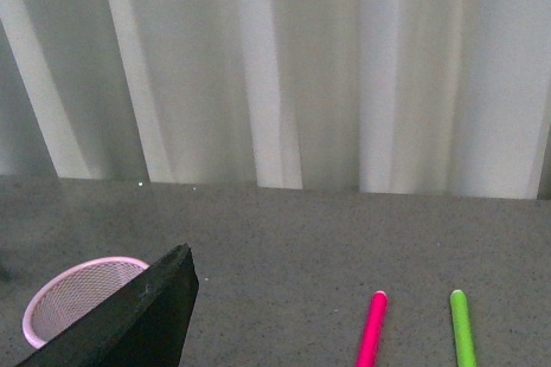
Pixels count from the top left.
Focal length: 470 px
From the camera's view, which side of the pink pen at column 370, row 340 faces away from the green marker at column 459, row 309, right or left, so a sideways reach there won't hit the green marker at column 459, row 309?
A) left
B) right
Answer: A
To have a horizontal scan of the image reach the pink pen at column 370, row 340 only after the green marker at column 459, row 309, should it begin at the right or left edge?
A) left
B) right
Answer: B
